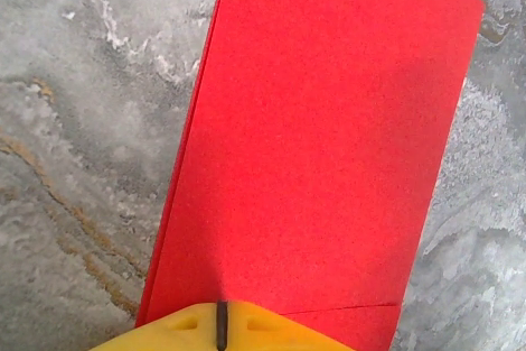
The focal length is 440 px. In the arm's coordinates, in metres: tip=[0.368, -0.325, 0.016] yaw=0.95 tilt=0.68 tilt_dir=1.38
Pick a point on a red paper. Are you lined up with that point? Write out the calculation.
Red paper: pixel (344, 34)
Where the gripper would land if lowered straight down: (214, 324)
Offset right in the image ≈ 0.036 m
Offset up in the image ≈ 0.063 m
Image right, in the arm's axes = (cos(yaw), sin(yaw)) = (cos(0.95), sin(0.95)) = (0.582, 0.813)
Image up, in the arm's axes = (-sin(yaw), cos(yaw)) = (-0.813, 0.582)
Move = offset right × image right + offset up × image up = 0.036 × (0.582, 0.813) + 0.063 × (-0.813, 0.582) = (-0.030, 0.066) m
New position = tip + move = (0.368, -0.325) + (-0.030, 0.066) = (0.338, -0.259) m
Length of the move = √((-0.030)² + 0.066²) = 0.072 m
Lined up (within 0.02 m)? 0.072 ≥ 0.02, so no
